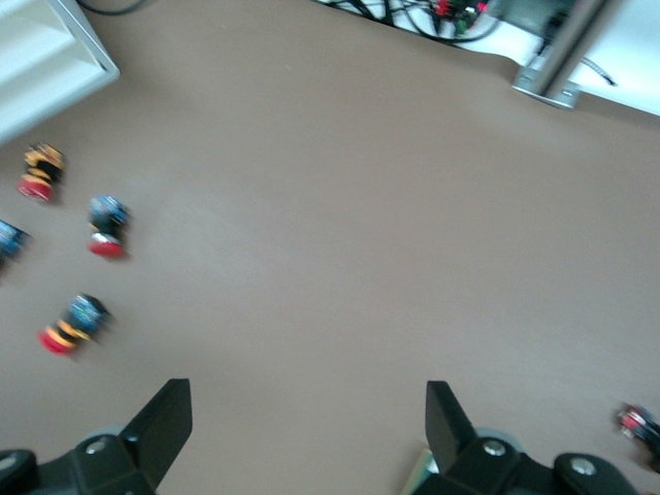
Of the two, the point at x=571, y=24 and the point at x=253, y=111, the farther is the point at x=253, y=111.
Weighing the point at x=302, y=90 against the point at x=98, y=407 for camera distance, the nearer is the point at x=98, y=407.
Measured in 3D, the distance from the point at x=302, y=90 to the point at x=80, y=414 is 52.9 cm.
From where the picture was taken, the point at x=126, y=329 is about 51.9 cm away.
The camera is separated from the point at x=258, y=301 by 51.5 cm.
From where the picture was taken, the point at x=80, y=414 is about 49.5 cm away.
